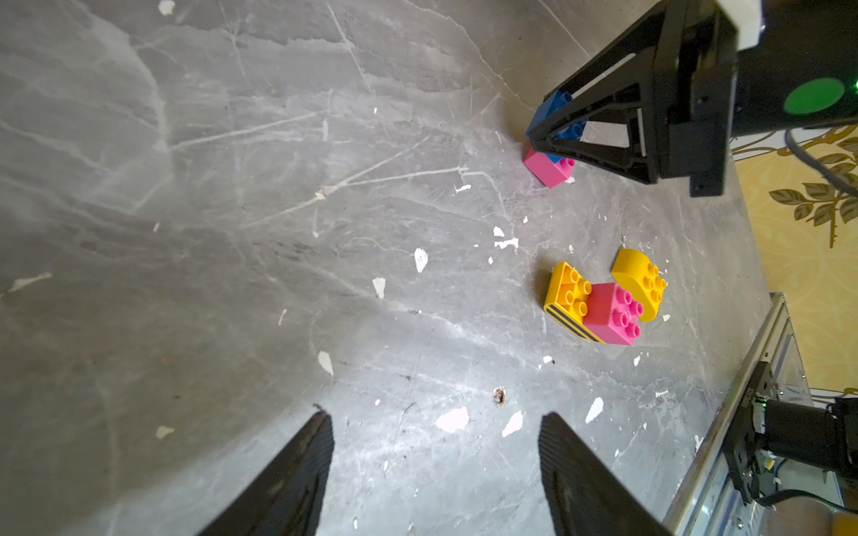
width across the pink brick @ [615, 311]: 1.5 in.
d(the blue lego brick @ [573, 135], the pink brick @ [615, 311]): 4.5 in.
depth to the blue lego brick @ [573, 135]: 7.8 in.
